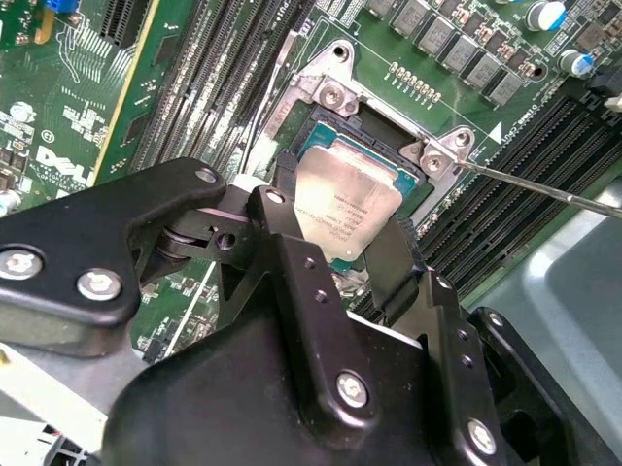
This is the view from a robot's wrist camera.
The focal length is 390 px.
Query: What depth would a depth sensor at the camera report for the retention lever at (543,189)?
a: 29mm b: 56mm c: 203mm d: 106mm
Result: d
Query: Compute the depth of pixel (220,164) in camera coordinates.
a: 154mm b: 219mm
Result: a
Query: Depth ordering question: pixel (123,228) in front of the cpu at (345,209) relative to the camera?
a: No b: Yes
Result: b
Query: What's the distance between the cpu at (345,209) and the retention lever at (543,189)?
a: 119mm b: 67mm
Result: b
